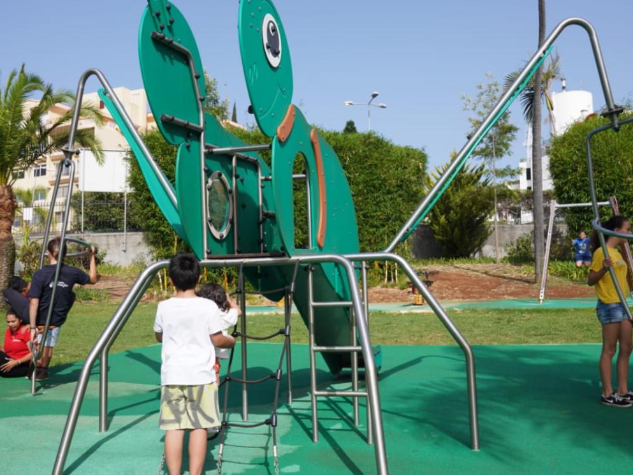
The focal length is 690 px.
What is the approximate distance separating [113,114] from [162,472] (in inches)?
119

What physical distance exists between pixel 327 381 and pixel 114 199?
89.5 ft

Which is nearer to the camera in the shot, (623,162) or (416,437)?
(416,437)

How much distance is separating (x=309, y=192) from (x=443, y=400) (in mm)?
2476

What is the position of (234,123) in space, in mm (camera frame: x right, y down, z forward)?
(-6629, -9291, 56762)

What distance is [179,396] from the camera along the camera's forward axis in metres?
4.27

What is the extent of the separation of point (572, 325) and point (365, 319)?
833cm

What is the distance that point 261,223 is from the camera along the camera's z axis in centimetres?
601

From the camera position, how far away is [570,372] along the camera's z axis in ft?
25.8

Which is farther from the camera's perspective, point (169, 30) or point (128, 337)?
point (128, 337)

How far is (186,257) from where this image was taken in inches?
177

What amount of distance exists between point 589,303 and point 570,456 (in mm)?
11495

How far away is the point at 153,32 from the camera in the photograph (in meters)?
4.84

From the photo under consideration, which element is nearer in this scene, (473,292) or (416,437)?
(416,437)

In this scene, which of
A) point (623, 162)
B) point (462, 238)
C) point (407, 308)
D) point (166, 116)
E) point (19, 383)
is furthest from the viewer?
point (462, 238)

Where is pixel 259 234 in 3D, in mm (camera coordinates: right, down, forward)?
(-508, -28, 6176)

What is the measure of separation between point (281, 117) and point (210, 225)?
1114 millimetres

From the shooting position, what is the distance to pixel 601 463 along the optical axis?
4.55 m

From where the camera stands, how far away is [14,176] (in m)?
19.0

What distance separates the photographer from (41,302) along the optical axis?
772 cm

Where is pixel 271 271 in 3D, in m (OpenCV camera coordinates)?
(-0.40, 0.31, 6.20)

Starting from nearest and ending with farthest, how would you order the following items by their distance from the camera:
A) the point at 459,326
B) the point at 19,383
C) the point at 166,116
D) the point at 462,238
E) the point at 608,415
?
the point at 166,116 < the point at 608,415 < the point at 19,383 < the point at 459,326 < the point at 462,238

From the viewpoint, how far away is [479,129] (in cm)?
583
